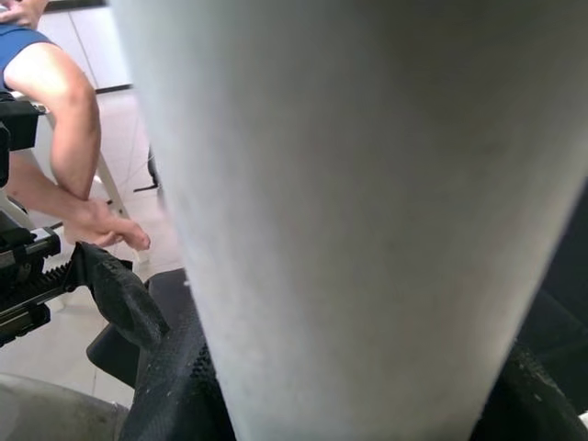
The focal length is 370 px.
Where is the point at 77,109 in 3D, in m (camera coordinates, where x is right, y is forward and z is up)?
(-0.498, 0.853, 0.246)

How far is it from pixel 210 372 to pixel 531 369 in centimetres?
5.9

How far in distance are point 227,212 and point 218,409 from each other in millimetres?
36

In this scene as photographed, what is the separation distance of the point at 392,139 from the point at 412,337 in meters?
0.031

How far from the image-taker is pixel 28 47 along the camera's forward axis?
2.739 ft

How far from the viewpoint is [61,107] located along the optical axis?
84.1cm

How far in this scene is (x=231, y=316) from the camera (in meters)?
0.060

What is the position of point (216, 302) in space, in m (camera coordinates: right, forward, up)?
(-0.013, 0.061, -0.014)

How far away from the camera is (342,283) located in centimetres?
5.3

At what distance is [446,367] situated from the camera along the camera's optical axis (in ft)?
0.198

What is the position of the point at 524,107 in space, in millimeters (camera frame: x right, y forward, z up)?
(27, 43, 13)

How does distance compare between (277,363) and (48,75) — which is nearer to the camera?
(277,363)

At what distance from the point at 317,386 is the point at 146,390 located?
2.9 centimetres

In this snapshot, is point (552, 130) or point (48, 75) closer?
point (552, 130)

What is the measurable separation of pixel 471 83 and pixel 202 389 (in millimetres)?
61

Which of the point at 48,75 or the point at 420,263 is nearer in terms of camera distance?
the point at 420,263

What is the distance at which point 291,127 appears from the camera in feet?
0.147

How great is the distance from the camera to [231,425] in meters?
0.066

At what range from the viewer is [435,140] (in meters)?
0.044

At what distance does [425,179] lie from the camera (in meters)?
0.046
